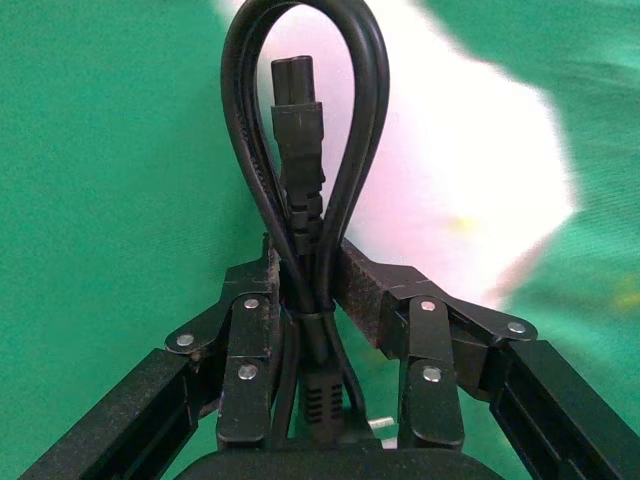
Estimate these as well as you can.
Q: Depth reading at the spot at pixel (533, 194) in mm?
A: Depth: 183mm.
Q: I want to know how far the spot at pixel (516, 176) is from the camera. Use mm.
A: Estimated at 183mm.
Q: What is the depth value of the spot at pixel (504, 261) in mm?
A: Depth: 194mm.
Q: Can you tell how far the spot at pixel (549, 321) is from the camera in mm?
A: About 197mm from the camera.
